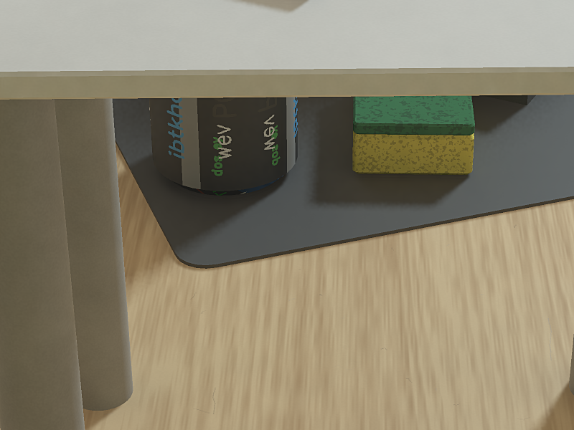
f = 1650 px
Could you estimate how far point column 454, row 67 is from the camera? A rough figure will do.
421 mm.

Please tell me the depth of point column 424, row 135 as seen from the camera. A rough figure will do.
780 mm.

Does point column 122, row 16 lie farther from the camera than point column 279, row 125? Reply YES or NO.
NO.

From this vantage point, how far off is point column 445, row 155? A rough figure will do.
784 mm.

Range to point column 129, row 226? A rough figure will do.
758 mm.

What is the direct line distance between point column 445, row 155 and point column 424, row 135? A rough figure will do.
15 mm.

